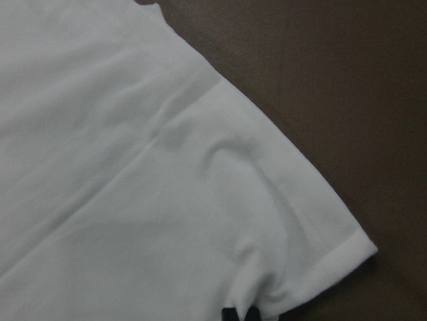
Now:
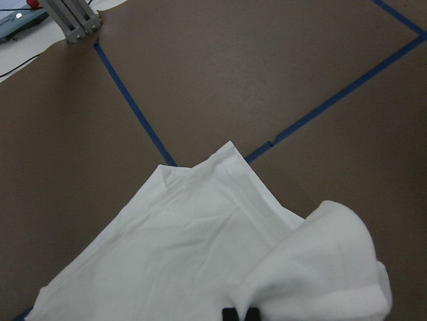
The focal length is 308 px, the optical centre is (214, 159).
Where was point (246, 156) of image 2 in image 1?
out of view
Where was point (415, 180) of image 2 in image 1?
out of view
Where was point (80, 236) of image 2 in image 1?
out of view
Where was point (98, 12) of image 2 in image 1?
out of view
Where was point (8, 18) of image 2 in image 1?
out of view
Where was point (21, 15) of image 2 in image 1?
out of view
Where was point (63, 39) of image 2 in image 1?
out of view
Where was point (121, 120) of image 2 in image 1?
out of view
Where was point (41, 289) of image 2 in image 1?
out of view
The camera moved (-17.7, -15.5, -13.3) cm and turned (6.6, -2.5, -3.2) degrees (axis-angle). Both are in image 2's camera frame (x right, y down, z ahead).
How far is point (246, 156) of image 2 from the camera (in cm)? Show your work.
Same point in image 1: out of view, so can't triangulate
Depth ≈ 41.5 cm
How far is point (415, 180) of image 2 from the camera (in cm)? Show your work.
Same point in image 1: out of view, so can't triangulate
Depth ≈ 36.1 cm
